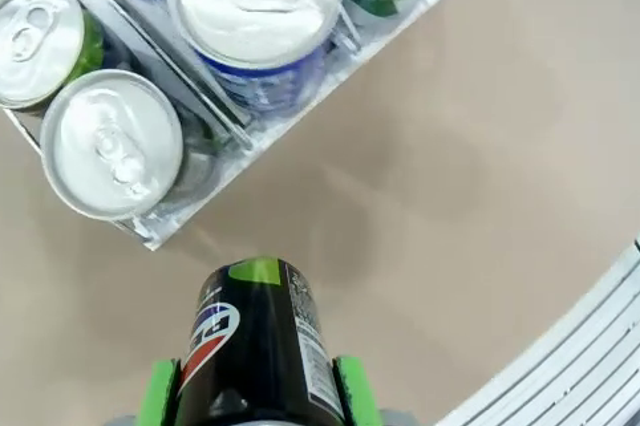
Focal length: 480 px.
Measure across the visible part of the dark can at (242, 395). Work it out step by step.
Physical span ≈ 4.2 cm
Opposite edges: (179, 395), (337, 395)
Apparent span = 337 - 179 = 158 px
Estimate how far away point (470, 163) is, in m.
0.276
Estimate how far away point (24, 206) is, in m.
0.292
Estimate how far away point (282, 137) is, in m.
0.279
